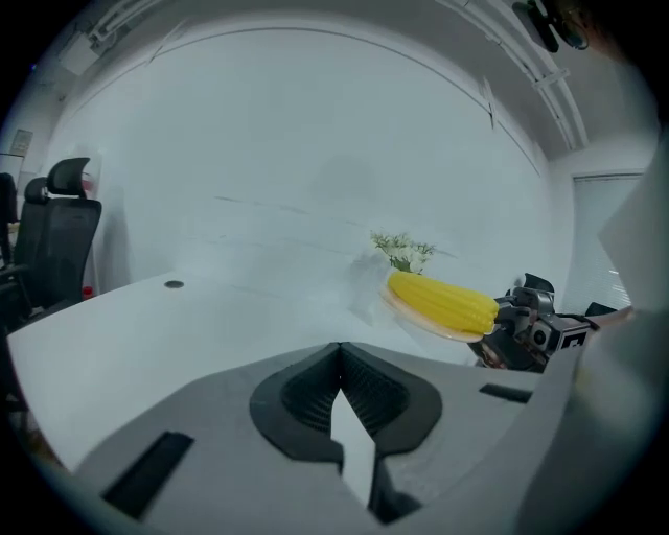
Q: distance from camera to the plate at (416, 318)?
A: 0.194 meters.
Q: Need depth of the point at (481, 234) from the camera.
A: 0.677 meters.
Q: Range to the point at (453, 147)?
A: 0.570 meters.
Q: Depth check: which is nearer the camera, the point at (291, 306) or the point at (443, 226)?
A: The point at (291, 306).
